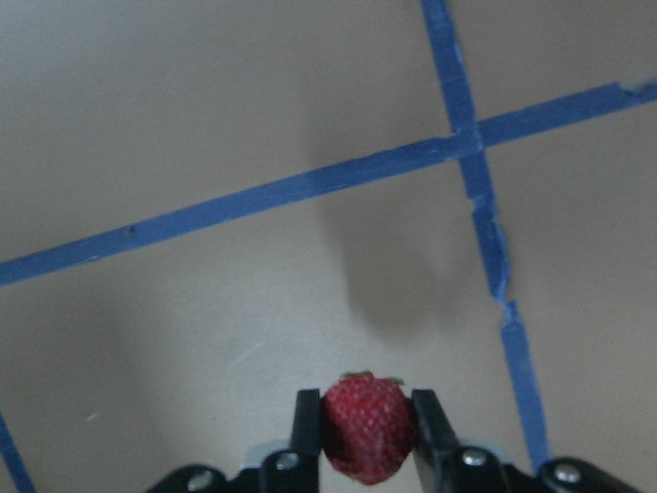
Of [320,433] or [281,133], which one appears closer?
[320,433]

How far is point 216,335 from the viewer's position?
0.201 meters

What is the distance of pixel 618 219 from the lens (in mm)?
173

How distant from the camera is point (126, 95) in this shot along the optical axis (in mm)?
184

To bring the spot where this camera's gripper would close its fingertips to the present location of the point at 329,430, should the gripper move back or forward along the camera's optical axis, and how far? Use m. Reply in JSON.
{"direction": "back", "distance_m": 0.020}

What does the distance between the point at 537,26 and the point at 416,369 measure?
134mm

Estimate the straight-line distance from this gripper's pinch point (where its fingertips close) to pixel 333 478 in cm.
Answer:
6.7

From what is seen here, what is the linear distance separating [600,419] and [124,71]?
23.2 centimetres

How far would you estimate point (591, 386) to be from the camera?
18.8 centimetres

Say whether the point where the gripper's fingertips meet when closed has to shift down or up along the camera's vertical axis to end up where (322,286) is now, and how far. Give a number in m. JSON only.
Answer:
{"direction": "up", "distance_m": 0.043}

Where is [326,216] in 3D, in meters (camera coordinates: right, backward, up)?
(-0.001, -0.185, 0.012)

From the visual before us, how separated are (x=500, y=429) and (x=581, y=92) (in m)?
0.133

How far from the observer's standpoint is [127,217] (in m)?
0.194

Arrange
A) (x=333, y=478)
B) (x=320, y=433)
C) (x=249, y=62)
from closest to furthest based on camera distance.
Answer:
(x=320, y=433) < (x=249, y=62) < (x=333, y=478)

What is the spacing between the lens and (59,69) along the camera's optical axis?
185 millimetres

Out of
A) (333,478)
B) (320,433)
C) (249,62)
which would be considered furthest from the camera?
(333,478)

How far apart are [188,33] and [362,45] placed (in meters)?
0.065

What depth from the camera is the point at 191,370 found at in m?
0.206

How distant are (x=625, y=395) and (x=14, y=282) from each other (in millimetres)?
258

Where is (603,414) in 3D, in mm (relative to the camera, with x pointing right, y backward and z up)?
(109, -190, -66)

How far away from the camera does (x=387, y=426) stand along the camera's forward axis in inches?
5.42

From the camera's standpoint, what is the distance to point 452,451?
0.385 ft

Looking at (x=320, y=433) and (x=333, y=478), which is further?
(x=333, y=478)

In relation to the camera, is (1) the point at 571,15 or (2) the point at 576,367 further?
(2) the point at 576,367

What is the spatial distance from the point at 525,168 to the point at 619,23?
5.6cm

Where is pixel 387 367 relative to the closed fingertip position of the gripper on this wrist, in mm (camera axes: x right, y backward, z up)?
(11, -34, 9)

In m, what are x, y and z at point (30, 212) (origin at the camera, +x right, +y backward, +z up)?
(-0.126, -0.199, 0.015)
